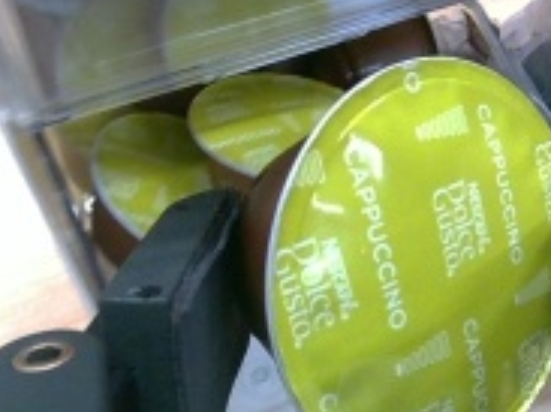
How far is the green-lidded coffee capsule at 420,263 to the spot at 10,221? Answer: 26.6 cm.
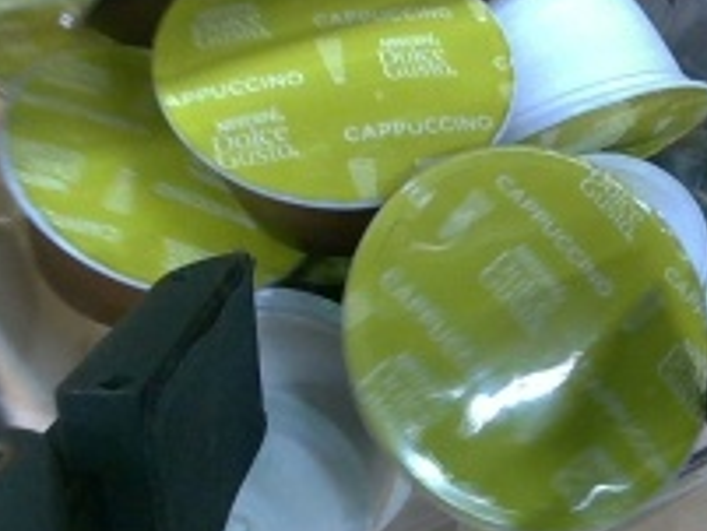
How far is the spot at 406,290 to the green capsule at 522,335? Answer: 1.6 cm.
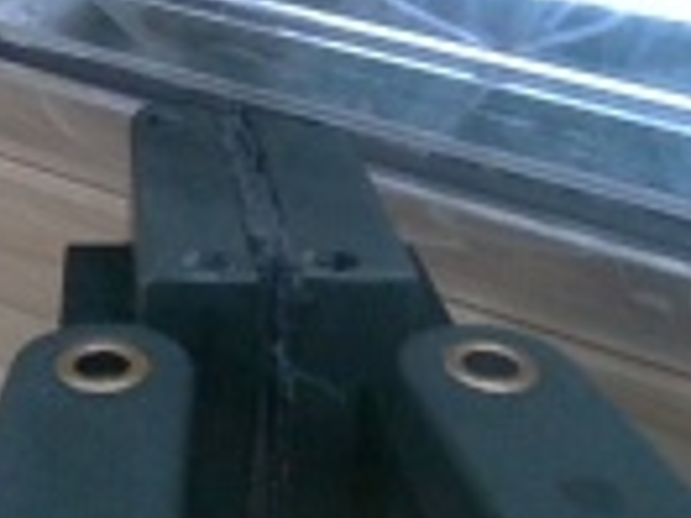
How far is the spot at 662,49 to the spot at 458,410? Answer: 7.3 cm.
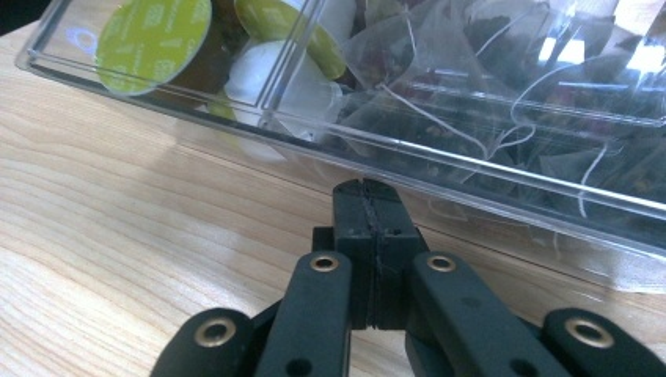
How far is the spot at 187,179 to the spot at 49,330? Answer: 9.6 cm.
